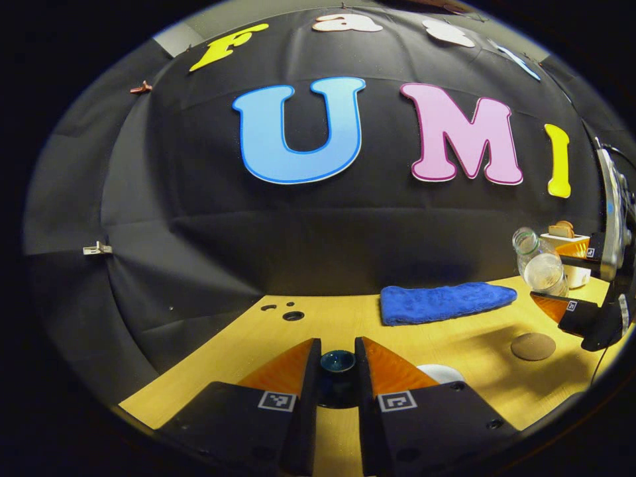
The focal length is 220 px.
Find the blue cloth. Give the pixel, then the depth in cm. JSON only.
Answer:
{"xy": [446, 302], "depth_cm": 45.2}

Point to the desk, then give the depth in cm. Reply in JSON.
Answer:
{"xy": [452, 337], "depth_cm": 31.3}

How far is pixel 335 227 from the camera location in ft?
1.72

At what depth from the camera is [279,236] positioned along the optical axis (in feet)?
1.82

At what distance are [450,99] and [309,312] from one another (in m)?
0.77

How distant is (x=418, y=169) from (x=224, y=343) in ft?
2.04

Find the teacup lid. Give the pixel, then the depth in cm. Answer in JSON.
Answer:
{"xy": [338, 362], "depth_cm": 11.7}

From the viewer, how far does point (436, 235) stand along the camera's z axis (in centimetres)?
48.7

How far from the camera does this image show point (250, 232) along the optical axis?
557mm

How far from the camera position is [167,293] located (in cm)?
55.4

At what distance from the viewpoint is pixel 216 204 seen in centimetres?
53.3

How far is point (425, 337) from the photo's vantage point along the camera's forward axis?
1.129 ft

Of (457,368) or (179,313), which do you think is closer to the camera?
(457,368)

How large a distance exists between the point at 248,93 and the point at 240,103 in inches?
1.53

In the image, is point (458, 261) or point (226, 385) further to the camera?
point (458, 261)

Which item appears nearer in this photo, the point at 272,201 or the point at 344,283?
the point at 272,201

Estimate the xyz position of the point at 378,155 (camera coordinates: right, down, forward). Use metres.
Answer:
(0.136, -0.221, 0.450)

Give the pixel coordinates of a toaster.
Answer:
[564, 236]

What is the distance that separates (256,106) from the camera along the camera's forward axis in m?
0.43

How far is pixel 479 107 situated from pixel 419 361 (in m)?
0.70

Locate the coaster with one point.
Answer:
(532,346)

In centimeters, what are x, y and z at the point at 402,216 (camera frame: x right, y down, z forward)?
(20.2, -6.0, 48.7)
